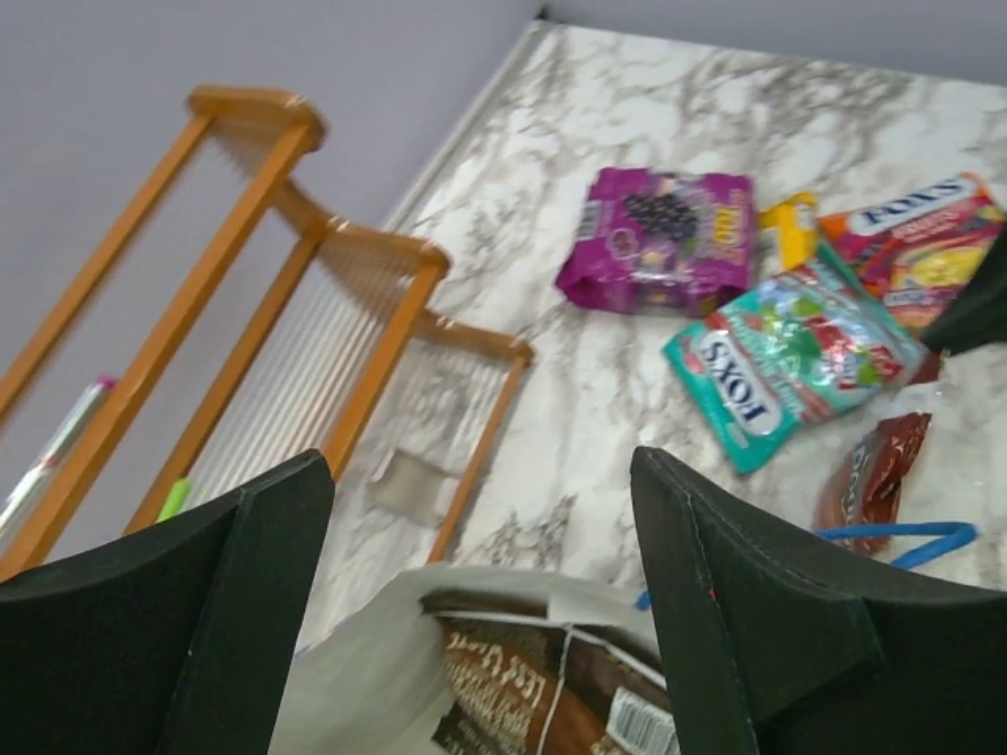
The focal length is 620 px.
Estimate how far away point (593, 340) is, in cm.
59.8
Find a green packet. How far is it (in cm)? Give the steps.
Position in the image: (792, 354)
Edges: (704, 412), (877, 300)
Apparent span = sqrt((877 - 704)**2 + (412 - 300)**2) = 206 px
Real span ~ 16.4 cm
Distance = focal length * real span / apparent span = 620 * 16.4 / 206 = 49.4 cm
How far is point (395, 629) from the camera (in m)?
0.319
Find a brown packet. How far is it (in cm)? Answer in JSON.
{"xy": [546, 688], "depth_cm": 34.2}
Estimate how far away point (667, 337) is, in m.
0.578
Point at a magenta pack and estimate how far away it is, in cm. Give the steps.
Position in the image: (666, 239)
Edges: (577, 237), (753, 248)
Apparent span = sqrt((753 - 577)**2 + (248 - 237)**2) = 176 px
Real span ~ 15.8 cm
Distance = focal length * real span / apparent span = 620 * 15.8 / 176 = 55.7 cm
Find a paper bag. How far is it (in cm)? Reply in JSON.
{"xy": [368, 692], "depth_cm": 35.3}
